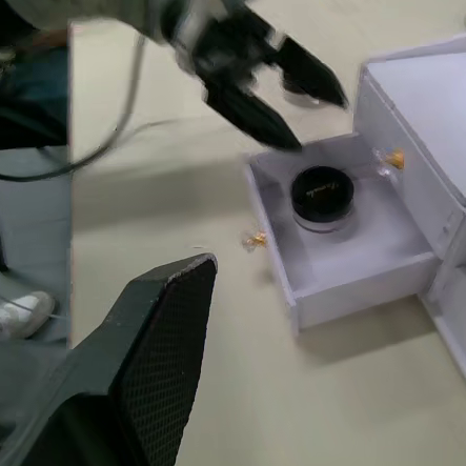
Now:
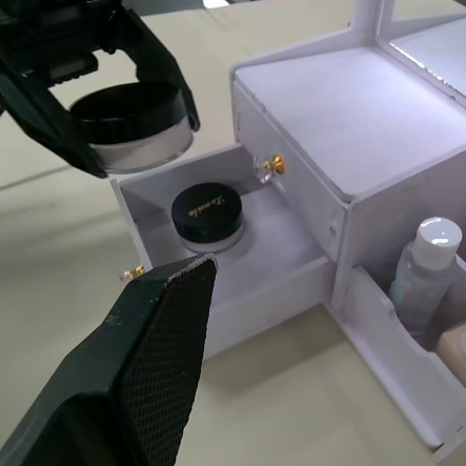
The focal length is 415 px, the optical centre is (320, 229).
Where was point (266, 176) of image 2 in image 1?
[385, 169]
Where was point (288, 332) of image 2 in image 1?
[382, 316]
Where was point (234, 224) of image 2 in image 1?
[344, 208]
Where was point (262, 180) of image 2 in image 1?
[380, 172]
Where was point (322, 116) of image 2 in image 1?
[448, 118]
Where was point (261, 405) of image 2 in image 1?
[351, 376]
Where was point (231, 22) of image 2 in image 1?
[351, 6]
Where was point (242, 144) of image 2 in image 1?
[360, 134]
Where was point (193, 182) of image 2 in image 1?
[310, 164]
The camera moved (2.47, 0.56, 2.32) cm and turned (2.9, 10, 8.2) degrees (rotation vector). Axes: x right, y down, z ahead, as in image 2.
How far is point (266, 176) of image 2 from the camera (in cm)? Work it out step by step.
In image 1: (385, 169)
Lens distortion: small
Without the rotation = (385, 169) rotated by (-2.9, -10, -8.2) degrees = (305, 187)
Disparity in x = 305 - 266 = 39 px
Pixels from centre = 305 - 320 = -15 px
Depth = (focal length × move right - pixels from centre × move ahead) / disparity = (415 × 2.47 - (-15) × 2.32) / 39 = (1025.05 - (-34.8)) / 39 = 1059.85 / 39 = 27.2 cm
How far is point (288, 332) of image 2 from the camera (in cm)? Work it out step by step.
In image 1: (382, 316)
Lens distortion: small
Without the rotation = (382, 316) rotated by (-2.9, -10, -8.2) degrees = (323, 332)
Disparity in x = 323 - 288 = 35 px
Pixels from centre = 323 - 320 = 3 px
Depth = (focal length × move right - pixels from centre × move ahead) / disparity = (415 × 2.47 - 3 × 2.32) / 35 = (1025.05 - 6.96) / 35 = 1018.09 / 35 = 29.1 cm
